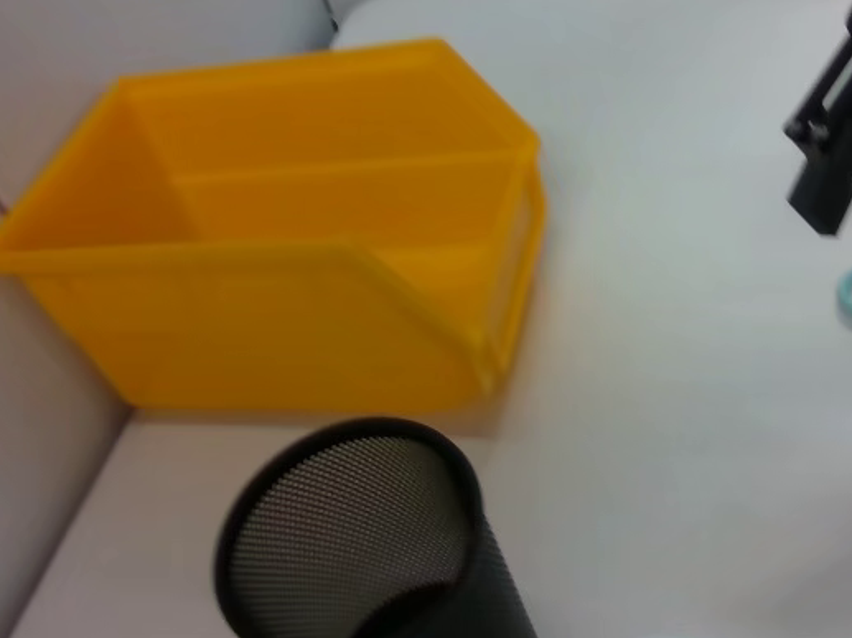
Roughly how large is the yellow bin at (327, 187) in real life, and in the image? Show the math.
Real span ≈ 24.0 cm
Edge pixels: (19, 275), (543, 212)
Span in the image = sqrt((543 - 19)^2 + (275 - 212)^2) = 528 px
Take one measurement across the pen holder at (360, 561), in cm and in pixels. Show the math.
Real span ≈ 8.4 cm
Edge pixels: (218, 545), (496, 545)
Span in the image = 496 - 218 = 278 px
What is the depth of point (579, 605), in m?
0.368
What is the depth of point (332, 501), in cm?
33.6
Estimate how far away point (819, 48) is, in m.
0.569
